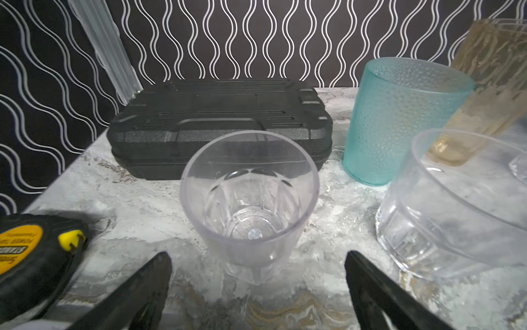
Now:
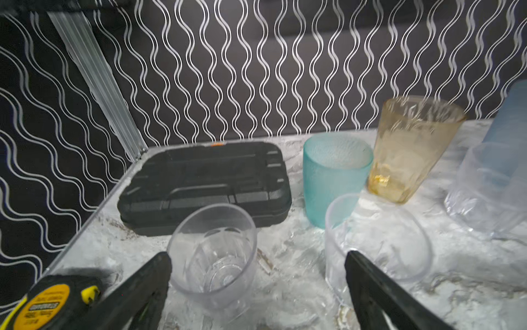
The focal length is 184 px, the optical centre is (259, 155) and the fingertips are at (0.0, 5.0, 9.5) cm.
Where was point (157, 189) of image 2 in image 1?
[160, 119]
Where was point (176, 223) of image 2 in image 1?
[186, 158]
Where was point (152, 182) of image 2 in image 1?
[152, 111]
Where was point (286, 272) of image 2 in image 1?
[326, 229]
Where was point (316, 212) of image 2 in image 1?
[360, 164]
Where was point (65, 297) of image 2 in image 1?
[36, 241]
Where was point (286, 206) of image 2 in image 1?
[327, 153]
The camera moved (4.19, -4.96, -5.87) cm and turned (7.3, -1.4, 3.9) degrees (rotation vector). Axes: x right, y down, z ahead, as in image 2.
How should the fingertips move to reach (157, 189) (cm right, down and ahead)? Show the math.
In image 1: (160, 119)
Lens distortion: small, but non-square pixels can throw off triangulation
Depth: about 26.3 cm
Right of the camera: about -14.5 cm
Down from the camera: about 4.5 cm
Offset = (right, down, depth) - fingertips = (-14.5, 4.5, 26.3) - (0.0, 5.0, 9.5) = (-14.5, -0.5, 16.8) cm
Between the fingers? no
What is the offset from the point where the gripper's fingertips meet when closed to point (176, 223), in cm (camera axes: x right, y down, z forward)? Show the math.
In image 1: (186, 158)
Lens distortion: small, but non-square pixels can throw off triangulation
Depth: about 25.6 cm
Right of the camera: about -11.6 cm
Down from the camera: about 8.7 cm
Offset = (right, down, depth) - fingertips = (-11.6, 8.7, 25.6) - (0.0, 5.0, 9.5) = (-11.6, 3.7, 16.1) cm
Between the fingers? no
